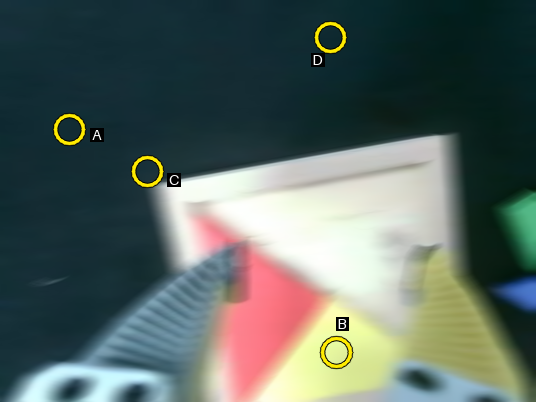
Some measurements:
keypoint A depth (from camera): 152 mm
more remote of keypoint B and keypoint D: keypoint B
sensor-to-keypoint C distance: 156 mm
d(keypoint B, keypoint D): 133 mm
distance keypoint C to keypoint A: 34 mm
